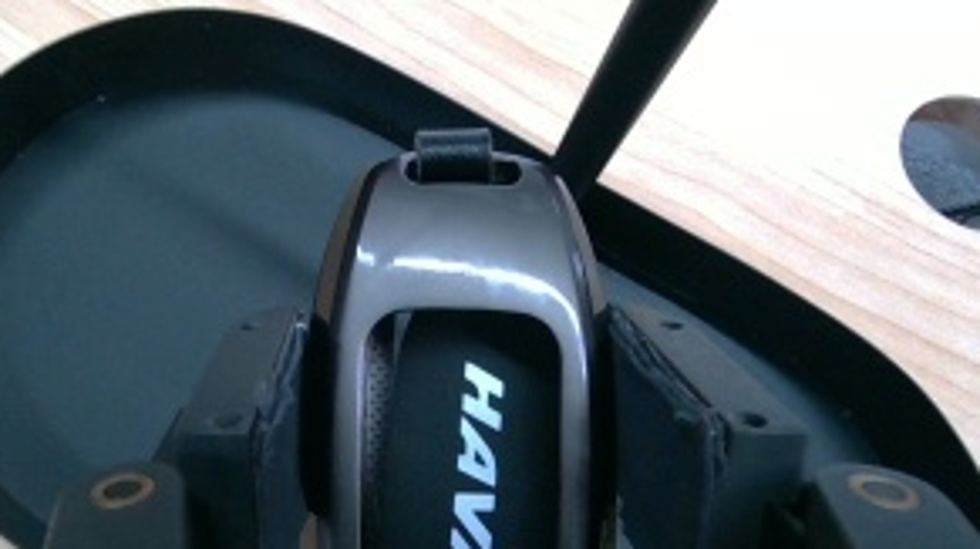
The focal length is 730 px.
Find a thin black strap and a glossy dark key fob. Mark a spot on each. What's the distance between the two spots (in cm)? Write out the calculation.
Thin black strap: at (655, 31), depth ≈ 12.8 cm
Glossy dark key fob: at (456, 422), depth ≈ 8.8 cm
Difference in the image plane ≈ 7.4 cm
Depth difference = 12.8 − 8.8 = 4.0 cm
Straight-line distance = √(difference in the image plane² + depth difference²) = √(7.4² + 4.0²) = 8.4 cm
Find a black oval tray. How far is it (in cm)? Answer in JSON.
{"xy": [102, 254], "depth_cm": 21.8}
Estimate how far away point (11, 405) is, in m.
0.204
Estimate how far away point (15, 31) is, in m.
0.239
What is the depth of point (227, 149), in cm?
22.8
